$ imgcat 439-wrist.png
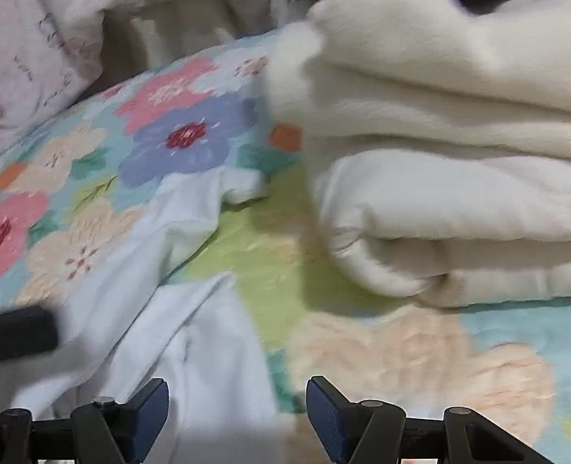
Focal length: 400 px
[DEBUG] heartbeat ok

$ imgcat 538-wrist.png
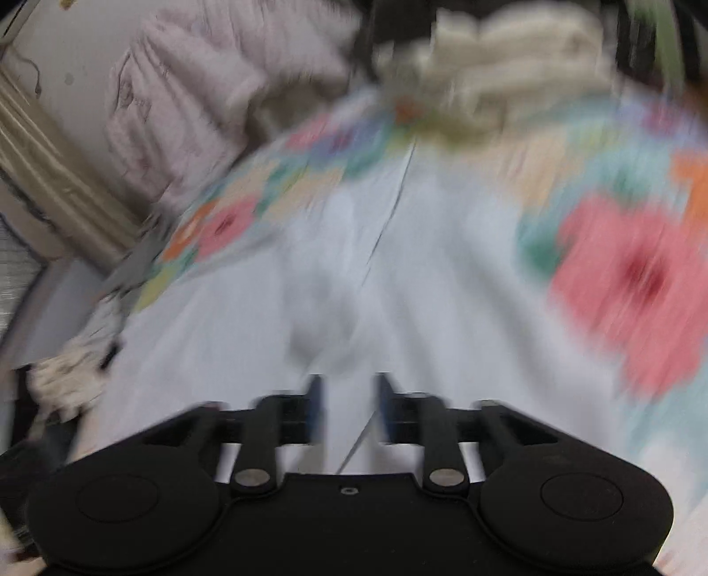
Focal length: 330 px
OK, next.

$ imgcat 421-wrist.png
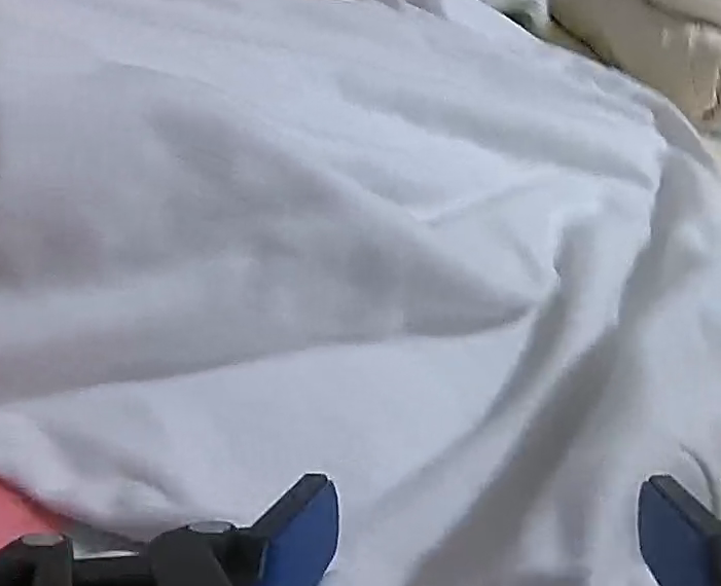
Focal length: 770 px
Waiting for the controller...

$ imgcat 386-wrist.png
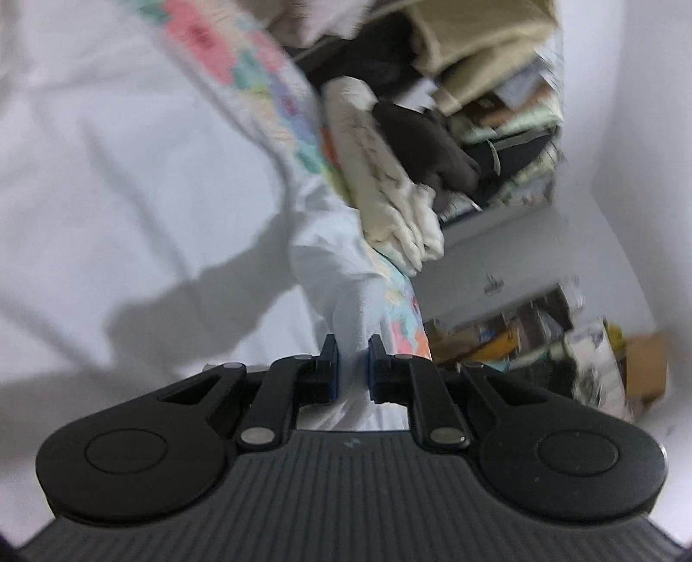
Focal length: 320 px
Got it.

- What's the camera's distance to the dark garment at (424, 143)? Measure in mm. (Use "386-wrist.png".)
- 601 mm.
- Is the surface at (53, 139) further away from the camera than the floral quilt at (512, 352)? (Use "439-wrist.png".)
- Yes.
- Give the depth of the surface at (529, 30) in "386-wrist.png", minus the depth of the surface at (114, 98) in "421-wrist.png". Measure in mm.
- 599 mm.
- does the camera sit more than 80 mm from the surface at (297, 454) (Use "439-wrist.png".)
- Yes.
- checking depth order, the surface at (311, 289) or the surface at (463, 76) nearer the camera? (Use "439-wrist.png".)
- The surface at (463, 76).
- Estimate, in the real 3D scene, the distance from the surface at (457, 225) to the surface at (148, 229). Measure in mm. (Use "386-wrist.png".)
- 3480 mm.
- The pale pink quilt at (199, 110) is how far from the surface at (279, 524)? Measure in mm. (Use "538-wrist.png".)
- 976 mm.
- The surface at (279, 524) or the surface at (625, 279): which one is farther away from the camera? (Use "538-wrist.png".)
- The surface at (625, 279).
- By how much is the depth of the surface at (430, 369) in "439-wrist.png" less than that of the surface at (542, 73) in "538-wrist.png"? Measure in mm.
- 86 mm.
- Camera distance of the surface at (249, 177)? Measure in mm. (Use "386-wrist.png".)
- 296 mm.
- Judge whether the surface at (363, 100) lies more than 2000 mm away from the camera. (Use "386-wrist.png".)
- No.
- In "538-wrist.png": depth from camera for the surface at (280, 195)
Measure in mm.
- 518 mm.
